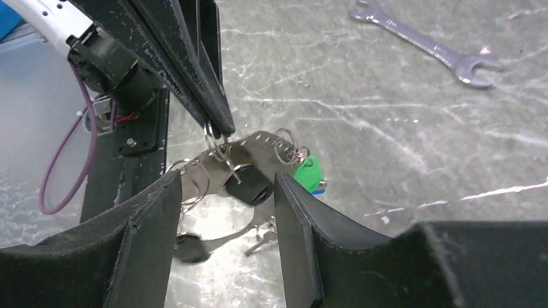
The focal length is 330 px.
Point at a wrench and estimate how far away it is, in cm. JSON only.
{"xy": [462, 63], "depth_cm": 41.0}
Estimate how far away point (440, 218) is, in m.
0.33
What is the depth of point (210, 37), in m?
0.19
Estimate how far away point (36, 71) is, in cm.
66.7
